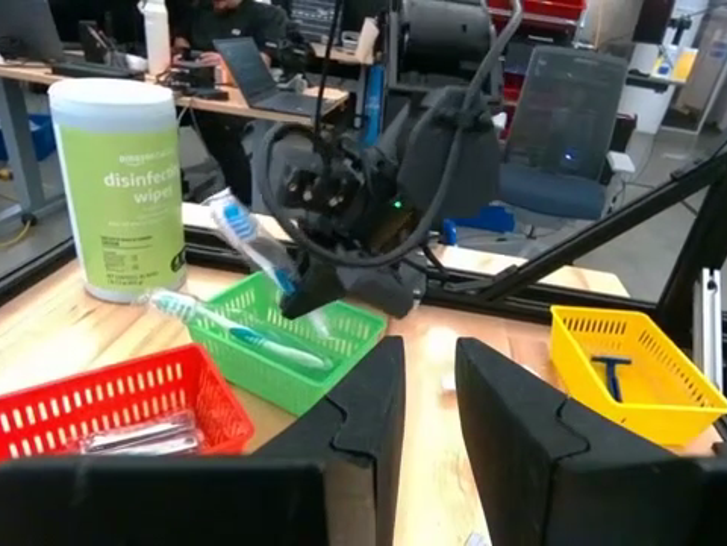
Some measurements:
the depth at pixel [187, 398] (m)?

0.404m.

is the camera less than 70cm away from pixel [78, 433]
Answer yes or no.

Yes.

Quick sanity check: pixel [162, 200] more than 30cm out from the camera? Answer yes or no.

Yes.

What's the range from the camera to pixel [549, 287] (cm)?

63.6cm.

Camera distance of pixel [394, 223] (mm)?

356mm.

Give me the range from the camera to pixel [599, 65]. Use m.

2.436m.

